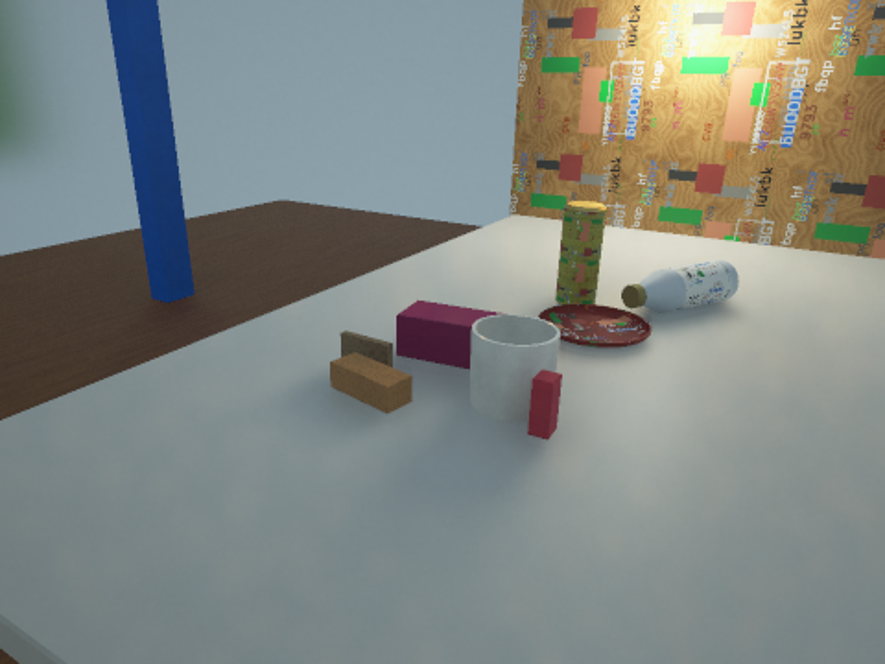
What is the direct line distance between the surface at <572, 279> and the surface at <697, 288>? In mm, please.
161mm.
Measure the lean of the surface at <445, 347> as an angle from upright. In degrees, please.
0 deg.
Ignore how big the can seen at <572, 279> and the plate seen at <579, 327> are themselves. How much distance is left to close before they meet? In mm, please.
11mm.
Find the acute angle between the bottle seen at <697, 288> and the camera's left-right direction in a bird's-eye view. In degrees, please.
29 deg.
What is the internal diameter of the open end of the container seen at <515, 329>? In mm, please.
71mm.
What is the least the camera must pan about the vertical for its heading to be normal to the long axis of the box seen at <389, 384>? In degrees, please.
41 deg.
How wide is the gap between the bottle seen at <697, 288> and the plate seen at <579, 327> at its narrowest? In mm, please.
9mm.
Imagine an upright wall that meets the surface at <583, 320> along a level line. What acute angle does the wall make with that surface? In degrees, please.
88 deg.
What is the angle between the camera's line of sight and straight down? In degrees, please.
68 deg.
